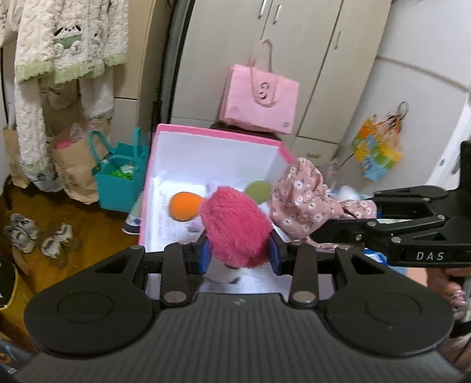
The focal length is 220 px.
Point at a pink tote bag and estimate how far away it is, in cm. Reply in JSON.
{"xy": [259, 100], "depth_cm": 90.1}
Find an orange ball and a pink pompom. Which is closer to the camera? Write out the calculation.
Orange ball: pixel (184, 206), depth ≈ 29.0 cm
Pink pompom: pixel (238, 228), depth ≈ 13.5 cm
Comparison: 13.5 < 29.0
Closer: pink pompom
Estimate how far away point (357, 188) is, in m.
1.138
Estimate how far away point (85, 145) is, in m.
0.747
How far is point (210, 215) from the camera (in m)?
0.142
